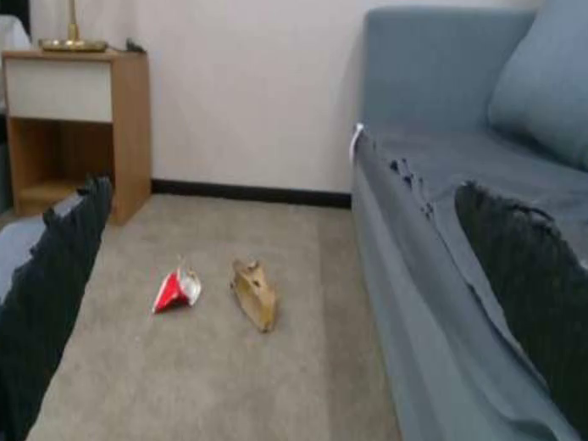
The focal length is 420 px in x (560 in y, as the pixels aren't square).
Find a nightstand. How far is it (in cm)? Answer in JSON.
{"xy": [69, 134], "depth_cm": 166.5}
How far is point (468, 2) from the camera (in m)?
1.462
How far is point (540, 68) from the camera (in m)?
1.053
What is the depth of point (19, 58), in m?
1.355
